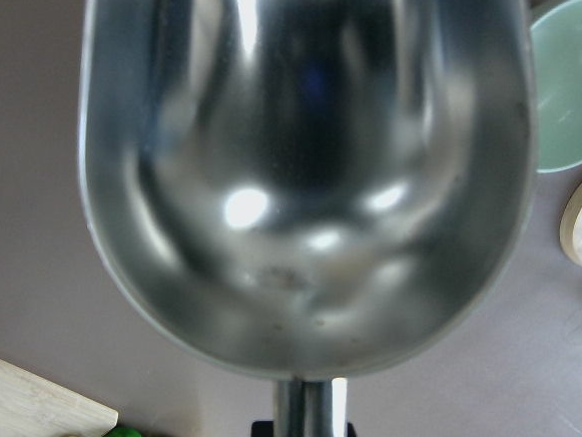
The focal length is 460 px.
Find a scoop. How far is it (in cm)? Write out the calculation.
Location: (307, 165)
Opposite edges: (82, 195), (528, 195)
Span in pixels = 528 - 82 = 446 px
Physical span: about 13.2 cm
Distance = focal length * physical span / span in pixels = 460 * 13.2 / 446 = 13.6 cm
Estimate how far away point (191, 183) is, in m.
0.136
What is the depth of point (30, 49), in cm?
31.7
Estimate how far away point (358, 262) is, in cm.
13.0
